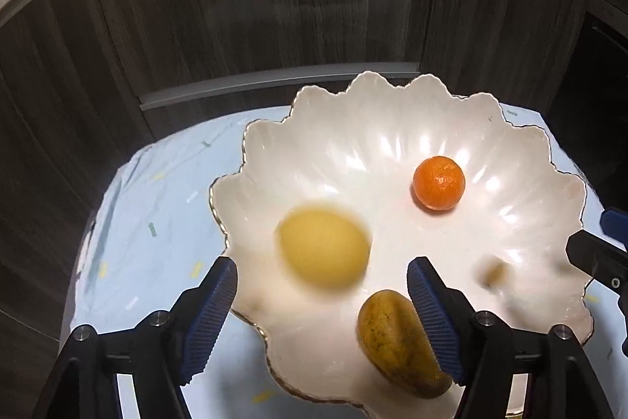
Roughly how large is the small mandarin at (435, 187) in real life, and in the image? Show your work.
True size ≈ 4.6 cm
Endpoints: (425, 209), (451, 158)
Size in pixels = √((451 - 425)² + (209 - 158)²) = 57 px
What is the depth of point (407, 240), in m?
0.22
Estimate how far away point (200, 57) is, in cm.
45.4
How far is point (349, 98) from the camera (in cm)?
25.4
